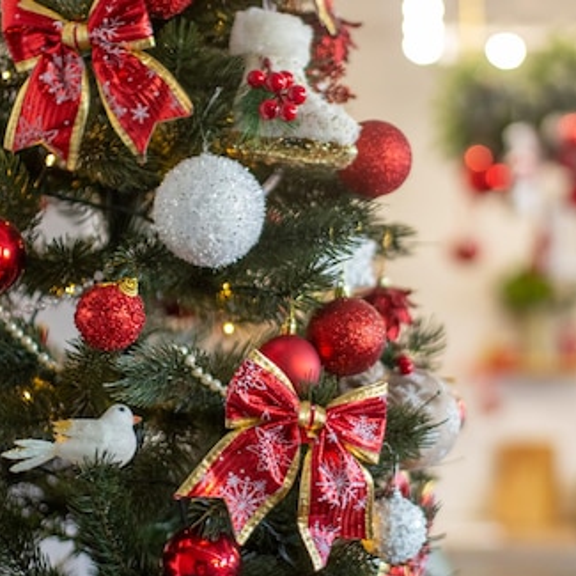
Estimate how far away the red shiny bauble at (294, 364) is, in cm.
88.2
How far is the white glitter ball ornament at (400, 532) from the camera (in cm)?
92.6
